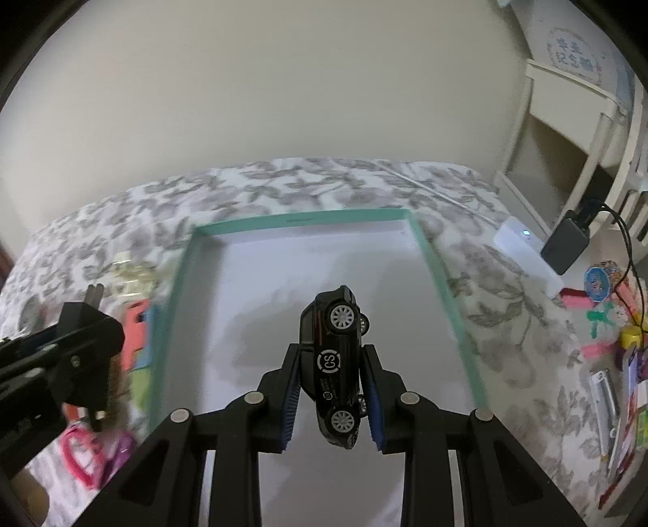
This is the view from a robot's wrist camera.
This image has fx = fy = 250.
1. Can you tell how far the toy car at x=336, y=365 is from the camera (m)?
about 0.092 meters
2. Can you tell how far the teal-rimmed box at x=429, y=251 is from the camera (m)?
about 0.215 meters
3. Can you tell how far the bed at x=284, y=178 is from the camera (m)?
about 0.338 meters
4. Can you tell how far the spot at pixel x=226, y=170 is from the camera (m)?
about 0.364 meters
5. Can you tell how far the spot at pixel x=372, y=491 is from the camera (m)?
about 0.123 meters
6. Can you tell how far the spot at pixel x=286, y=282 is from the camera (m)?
about 0.225 meters
